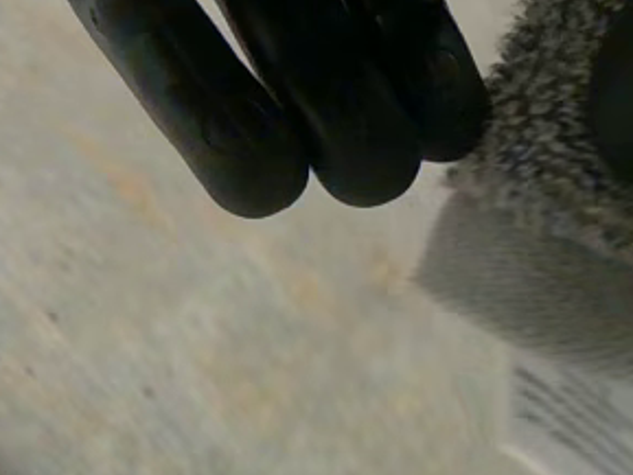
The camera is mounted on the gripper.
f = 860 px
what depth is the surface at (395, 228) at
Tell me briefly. Estimated at 68.6 centimetres.
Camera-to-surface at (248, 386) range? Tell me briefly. Around 68.9 centimetres.
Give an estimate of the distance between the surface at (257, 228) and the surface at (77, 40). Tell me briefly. I'd say 20.5 centimetres.
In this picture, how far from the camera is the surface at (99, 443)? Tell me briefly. Looks like 69.6 centimetres.
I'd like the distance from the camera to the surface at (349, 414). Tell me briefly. Close to 68.1 centimetres.
